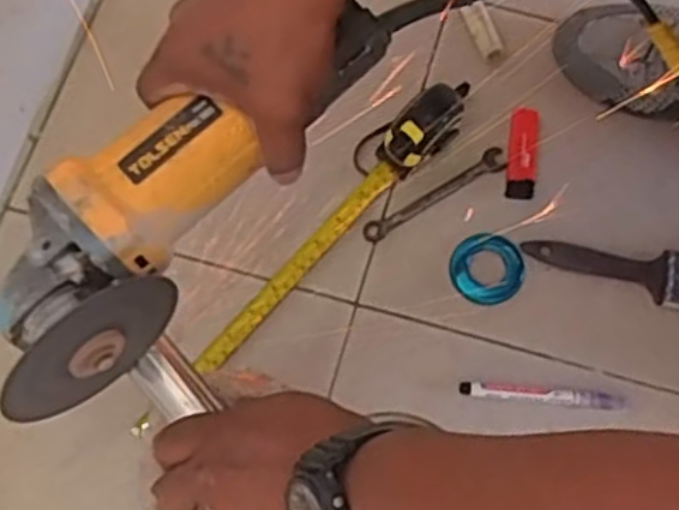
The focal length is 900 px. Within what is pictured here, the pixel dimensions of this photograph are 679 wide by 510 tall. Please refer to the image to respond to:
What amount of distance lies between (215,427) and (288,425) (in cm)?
4.5

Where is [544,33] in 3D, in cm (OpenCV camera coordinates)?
(18.0, -19.5, 77.5)

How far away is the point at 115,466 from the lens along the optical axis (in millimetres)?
688

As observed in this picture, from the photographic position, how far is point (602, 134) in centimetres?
76.3

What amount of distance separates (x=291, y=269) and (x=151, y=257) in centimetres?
24.8

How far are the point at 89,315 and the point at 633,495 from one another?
0.285 meters

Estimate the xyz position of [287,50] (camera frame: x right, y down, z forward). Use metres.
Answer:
(-0.025, -0.100, 0.442)

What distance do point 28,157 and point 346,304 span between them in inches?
11.64

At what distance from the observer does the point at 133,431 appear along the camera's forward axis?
2.267 ft

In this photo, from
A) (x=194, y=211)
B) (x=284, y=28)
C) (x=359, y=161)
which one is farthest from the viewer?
(x=359, y=161)

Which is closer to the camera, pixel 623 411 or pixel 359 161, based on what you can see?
pixel 623 411

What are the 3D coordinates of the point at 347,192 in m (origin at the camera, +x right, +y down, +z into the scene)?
(0.008, -0.053, 0.771)

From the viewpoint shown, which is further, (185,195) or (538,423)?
(538,423)

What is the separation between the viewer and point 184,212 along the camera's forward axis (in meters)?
0.486

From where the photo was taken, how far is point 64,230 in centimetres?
46.2

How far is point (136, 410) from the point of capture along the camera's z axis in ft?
2.278

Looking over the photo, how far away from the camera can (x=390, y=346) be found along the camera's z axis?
71.6cm

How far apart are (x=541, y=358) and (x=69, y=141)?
0.448 meters

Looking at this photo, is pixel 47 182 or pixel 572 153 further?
pixel 572 153

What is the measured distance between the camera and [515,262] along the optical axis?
72.8cm

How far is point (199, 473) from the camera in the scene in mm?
483

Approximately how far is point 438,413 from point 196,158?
0.314 meters

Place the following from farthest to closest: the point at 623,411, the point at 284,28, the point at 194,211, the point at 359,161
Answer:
the point at 359,161
the point at 623,411
the point at 194,211
the point at 284,28
